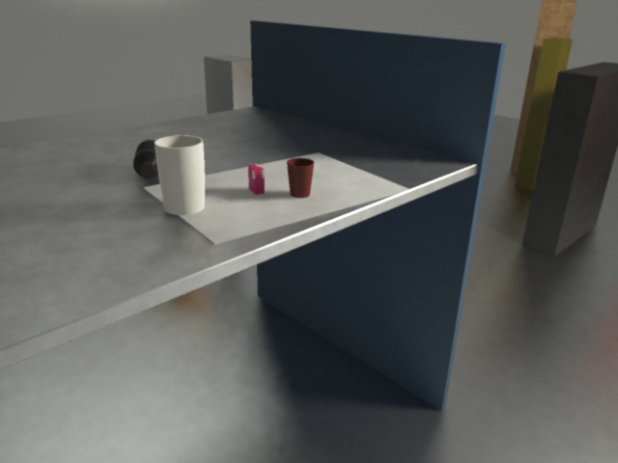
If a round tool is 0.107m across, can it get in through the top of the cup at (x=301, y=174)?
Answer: No
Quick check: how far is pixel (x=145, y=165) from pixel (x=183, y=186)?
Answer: 0.202m
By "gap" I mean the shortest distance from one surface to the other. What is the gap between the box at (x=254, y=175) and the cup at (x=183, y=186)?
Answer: 0.104m
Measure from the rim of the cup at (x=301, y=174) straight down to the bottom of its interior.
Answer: 0.061m
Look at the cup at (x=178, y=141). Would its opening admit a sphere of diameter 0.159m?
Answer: No
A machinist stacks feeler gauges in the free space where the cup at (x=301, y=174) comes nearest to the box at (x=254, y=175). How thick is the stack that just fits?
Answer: 0.046m
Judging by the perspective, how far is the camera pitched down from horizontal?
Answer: 25 degrees
